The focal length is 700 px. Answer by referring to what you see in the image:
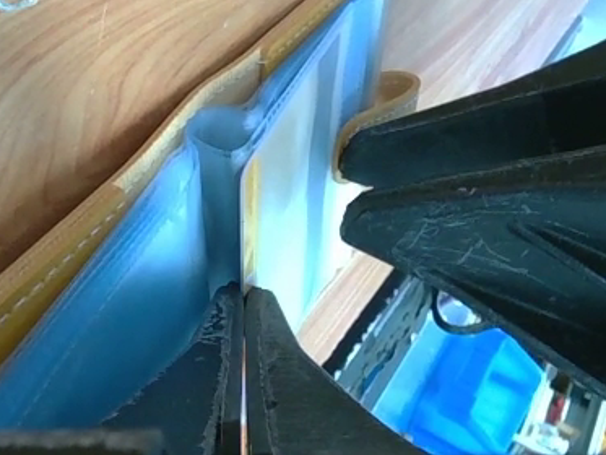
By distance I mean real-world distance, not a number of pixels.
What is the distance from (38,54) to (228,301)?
0.06 metres

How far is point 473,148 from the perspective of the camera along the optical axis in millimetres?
174

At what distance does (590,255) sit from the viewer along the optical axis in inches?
6.04

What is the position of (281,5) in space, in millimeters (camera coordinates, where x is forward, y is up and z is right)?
(137, 43, -4)

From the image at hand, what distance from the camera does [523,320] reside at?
16.7cm

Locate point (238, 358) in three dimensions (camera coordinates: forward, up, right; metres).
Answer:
(0.104, -0.019, -0.010)

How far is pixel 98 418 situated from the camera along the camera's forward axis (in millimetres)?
107

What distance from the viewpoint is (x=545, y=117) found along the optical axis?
0.17 meters

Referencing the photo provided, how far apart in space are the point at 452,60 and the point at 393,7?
9.4 centimetres

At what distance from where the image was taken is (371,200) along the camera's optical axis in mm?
153

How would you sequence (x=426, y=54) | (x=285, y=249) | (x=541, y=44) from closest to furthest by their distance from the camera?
(x=285, y=249) → (x=426, y=54) → (x=541, y=44)

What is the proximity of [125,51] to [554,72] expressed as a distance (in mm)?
108

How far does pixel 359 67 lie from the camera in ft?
0.56

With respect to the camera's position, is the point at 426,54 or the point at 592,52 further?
the point at 426,54

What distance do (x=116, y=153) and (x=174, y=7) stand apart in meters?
0.02

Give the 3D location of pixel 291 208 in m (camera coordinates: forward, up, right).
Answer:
(0.154, 0.004, -0.003)

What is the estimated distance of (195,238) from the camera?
0.398 ft

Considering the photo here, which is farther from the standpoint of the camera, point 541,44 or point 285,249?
point 541,44

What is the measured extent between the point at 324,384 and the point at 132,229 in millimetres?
36

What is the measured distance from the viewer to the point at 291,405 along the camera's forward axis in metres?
0.09

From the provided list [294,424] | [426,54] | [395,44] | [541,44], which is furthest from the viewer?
[541,44]

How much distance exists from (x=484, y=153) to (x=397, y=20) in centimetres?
5.2

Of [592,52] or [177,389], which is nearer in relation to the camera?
[177,389]
